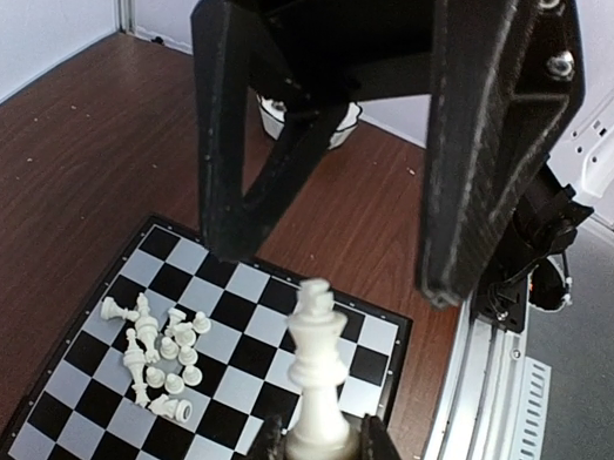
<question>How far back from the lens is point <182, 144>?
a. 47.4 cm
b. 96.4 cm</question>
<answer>a</answer>
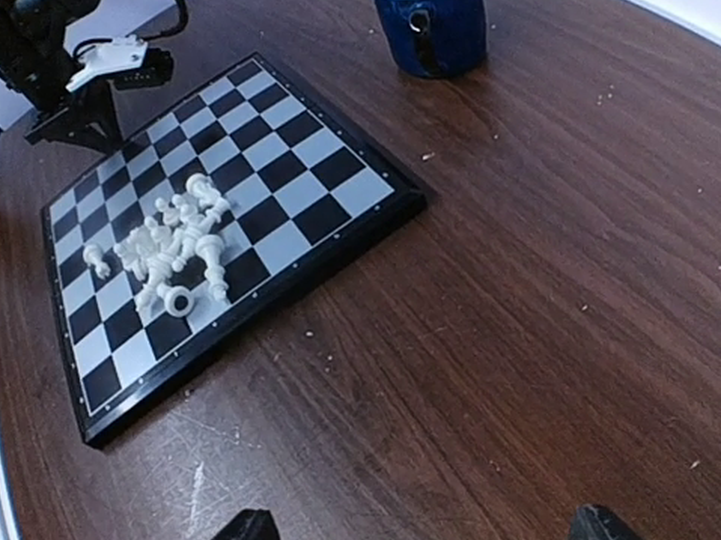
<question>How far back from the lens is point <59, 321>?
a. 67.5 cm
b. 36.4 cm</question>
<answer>b</answer>
